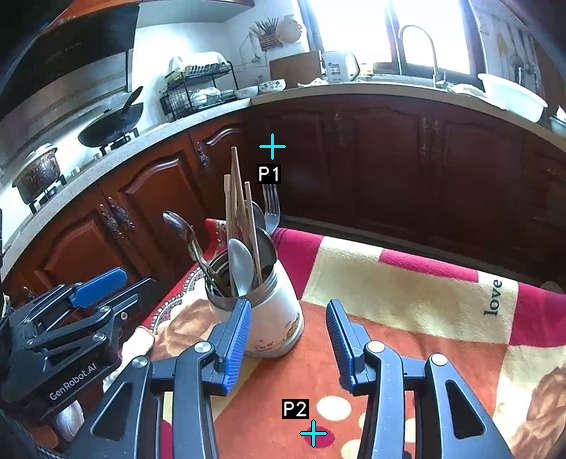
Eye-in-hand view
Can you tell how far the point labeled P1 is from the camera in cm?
101.6 centimeters
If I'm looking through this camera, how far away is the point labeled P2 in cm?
18.4 centimeters
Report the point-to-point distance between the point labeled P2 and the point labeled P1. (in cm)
111.5 centimeters
